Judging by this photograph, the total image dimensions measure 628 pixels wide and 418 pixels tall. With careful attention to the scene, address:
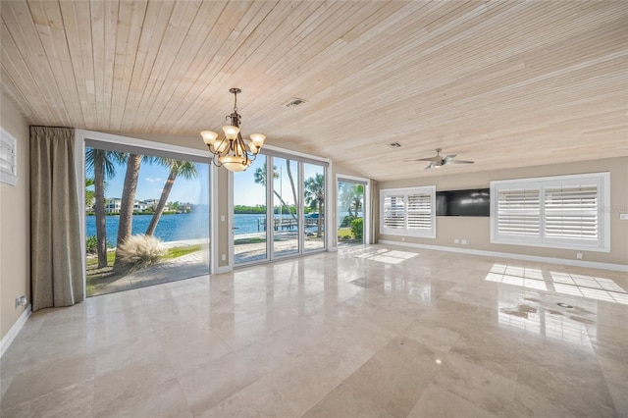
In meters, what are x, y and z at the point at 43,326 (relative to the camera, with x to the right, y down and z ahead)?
(-3.14, 1.36, 2.97)

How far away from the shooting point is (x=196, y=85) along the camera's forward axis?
2850 millimetres

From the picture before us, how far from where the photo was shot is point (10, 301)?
8.93ft

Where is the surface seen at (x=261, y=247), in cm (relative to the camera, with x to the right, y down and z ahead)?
(-130, 96, 633)

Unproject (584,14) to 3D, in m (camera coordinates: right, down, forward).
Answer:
(2.13, -1.54, 2.02)

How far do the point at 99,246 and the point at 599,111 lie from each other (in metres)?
7.95

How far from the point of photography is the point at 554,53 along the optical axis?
252 centimetres

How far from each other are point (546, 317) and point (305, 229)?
203 inches

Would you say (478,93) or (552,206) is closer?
(478,93)

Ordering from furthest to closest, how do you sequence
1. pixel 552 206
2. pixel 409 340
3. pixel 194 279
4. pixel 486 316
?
pixel 552 206 > pixel 194 279 > pixel 486 316 > pixel 409 340

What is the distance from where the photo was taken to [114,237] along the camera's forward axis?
4.38 metres

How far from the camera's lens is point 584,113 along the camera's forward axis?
3758 mm

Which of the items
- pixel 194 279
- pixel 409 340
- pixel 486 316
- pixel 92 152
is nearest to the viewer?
pixel 409 340

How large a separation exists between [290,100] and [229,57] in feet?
4.20

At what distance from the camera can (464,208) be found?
24.7 ft

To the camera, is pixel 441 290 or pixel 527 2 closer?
pixel 527 2

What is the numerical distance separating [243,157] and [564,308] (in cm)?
469

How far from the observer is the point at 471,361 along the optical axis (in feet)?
7.43

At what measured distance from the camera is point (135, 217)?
4484 mm

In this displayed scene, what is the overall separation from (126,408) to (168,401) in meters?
0.26

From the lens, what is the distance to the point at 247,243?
6.09 metres

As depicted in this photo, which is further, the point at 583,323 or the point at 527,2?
the point at 583,323

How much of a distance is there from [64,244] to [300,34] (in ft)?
13.5
